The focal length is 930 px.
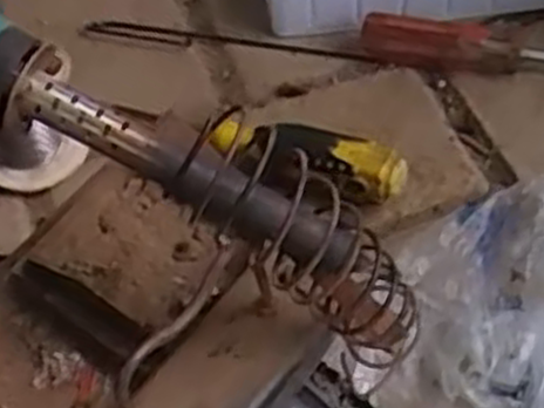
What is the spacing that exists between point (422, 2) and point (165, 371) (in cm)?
27.6

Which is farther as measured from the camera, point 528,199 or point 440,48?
point 440,48

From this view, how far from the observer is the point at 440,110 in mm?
448

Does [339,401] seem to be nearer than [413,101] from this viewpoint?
Yes

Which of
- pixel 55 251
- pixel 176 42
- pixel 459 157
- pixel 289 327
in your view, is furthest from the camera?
pixel 176 42

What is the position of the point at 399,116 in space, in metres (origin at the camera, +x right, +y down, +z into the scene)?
(0.061, -0.042, 0.453)

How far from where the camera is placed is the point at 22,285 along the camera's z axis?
0.31 m

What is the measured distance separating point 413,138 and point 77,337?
203mm

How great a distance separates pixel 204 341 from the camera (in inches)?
11.09

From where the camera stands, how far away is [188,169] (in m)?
0.25

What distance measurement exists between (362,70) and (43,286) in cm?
22.9

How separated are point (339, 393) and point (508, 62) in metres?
0.23

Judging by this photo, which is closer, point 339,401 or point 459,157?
point 339,401

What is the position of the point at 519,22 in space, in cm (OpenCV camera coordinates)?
(12.8, -9.3, 48.6)

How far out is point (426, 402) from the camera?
330 millimetres

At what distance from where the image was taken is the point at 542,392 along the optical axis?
0.32 metres

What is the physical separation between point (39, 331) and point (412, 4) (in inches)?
10.69

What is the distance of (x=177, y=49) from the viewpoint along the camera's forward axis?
497 mm

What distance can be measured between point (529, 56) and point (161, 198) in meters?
0.22

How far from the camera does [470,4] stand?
0.48 metres

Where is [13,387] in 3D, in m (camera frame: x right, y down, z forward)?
(-0.081, 0.057, 0.294)

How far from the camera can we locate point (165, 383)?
0.27m

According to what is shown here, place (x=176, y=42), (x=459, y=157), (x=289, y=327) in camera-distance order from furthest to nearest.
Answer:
(x=176, y=42)
(x=459, y=157)
(x=289, y=327)
